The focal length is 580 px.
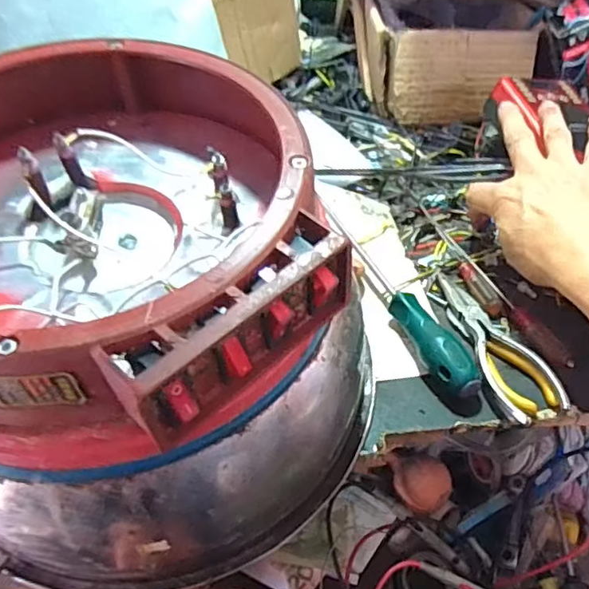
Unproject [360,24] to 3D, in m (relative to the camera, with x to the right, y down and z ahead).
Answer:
(0.080, -0.296, 0.677)

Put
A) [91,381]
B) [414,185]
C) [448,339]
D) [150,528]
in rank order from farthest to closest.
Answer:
[414,185]
[448,339]
[150,528]
[91,381]

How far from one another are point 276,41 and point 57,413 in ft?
1.706

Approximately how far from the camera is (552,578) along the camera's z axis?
44.1 centimetres

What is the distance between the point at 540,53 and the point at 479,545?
1.563ft

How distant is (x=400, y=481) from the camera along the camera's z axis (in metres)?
0.489

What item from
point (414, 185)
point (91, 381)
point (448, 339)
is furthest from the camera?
point (414, 185)

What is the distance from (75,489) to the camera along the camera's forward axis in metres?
0.256

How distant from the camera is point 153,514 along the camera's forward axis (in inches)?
10.31

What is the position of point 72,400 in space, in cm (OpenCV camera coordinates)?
(-8.3, 4.3, 22.5)

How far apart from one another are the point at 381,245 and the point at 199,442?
0.950 ft

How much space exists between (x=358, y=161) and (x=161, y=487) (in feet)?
1.337

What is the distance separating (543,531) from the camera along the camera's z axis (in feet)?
1.532

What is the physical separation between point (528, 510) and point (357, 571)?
176 mm

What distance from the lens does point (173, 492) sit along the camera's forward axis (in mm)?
262

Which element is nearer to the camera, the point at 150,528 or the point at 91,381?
the point at 91,381

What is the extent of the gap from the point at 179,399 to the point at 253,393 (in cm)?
5.7

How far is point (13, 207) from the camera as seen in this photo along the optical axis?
32.4cm

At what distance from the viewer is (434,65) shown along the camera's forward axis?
0.574 meters

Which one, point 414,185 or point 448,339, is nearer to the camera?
point 448,339

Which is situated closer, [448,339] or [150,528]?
[150,528]

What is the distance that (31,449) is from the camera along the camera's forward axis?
0.242 m

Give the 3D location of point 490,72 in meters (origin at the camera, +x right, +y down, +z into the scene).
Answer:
(0.196, -0.212, 0.573)
